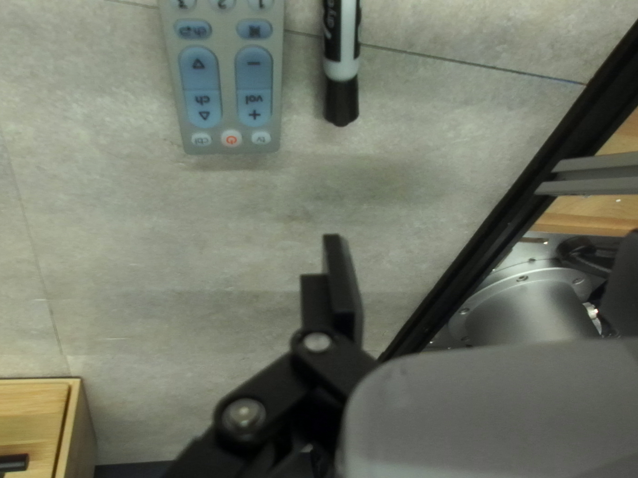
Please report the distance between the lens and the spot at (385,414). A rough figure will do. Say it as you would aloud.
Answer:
three inches
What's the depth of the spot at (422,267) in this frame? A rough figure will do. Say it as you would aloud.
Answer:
fifteen inches
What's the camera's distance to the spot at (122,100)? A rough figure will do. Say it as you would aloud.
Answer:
nine inches
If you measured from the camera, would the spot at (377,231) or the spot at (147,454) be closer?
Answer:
the spot at (377,231)
